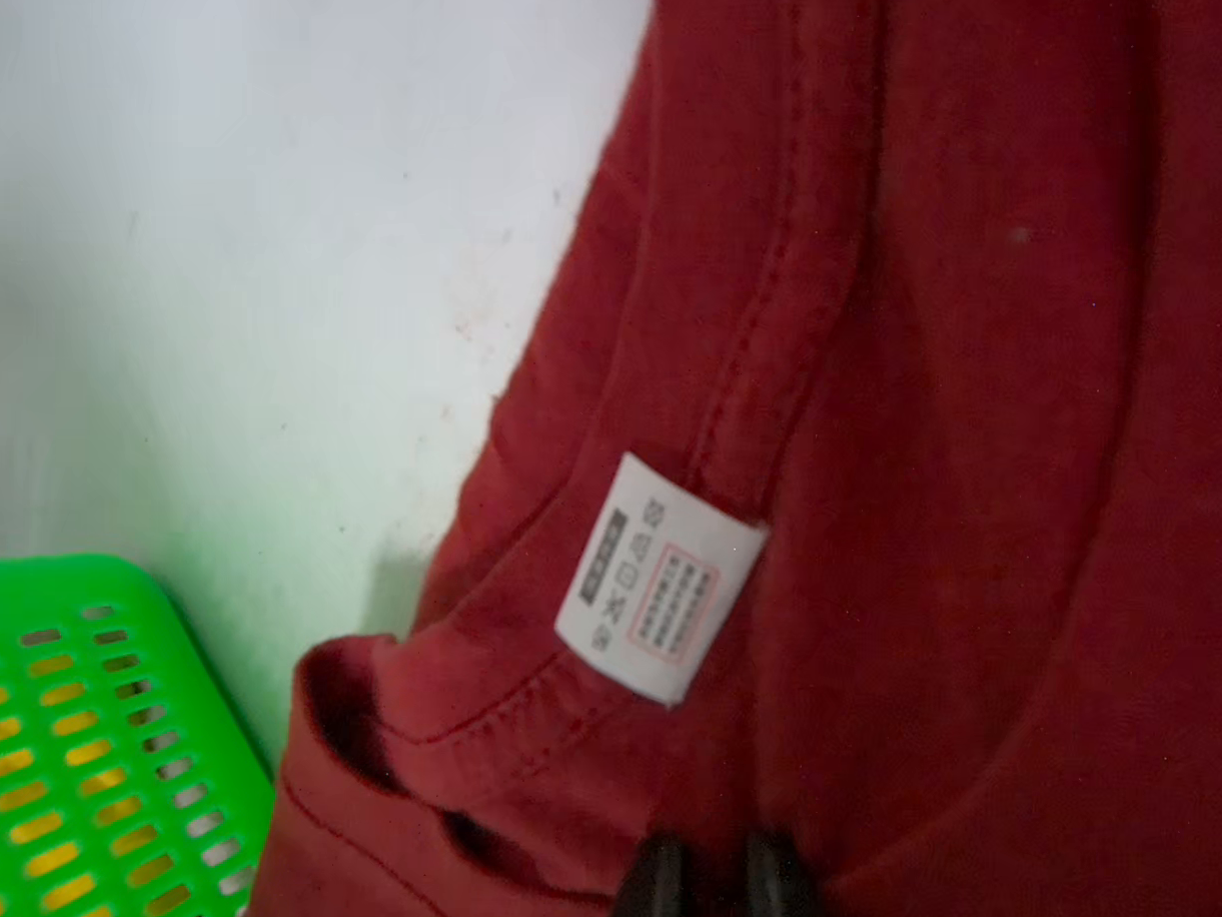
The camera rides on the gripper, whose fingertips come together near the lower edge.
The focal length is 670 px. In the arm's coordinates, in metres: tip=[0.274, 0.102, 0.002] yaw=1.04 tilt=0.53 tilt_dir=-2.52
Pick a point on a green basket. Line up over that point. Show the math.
Green basket: pixel (5, 789)
Spot straight below the gripper: (703, 872)
Offset right in the image: about -0.162 m
Offset up in the image: about -0.027 m (as if seen from straight overhead; perspective puts the point's pixel above the landing spot)
Image right, in the arm's axes = (cos(yaw), sin(yaw)) = (cos(1.04), sin(1.04)) = (0.506, 0.862)
Image up, in the arm's axes = (-sin(yaw), cos(yaw)) = (-0.862, 0.506)
Move = offset right * image right + offset up * image up = -0.162 * (0.506, 0.862) + (-0.027) * (-0.862, 0.506) = (-0.059, -0.153) m
Goal = tip + move = (0.274, 0.102) + (-0.059, -0.153) = (0.215, -0.051) m
Length of the move = sqrt((-0.059)^2 + (-0.153)^2) = 0.164 m
Lined up before moving (within 0.02 m)? 0.164 >= 0.02, so no
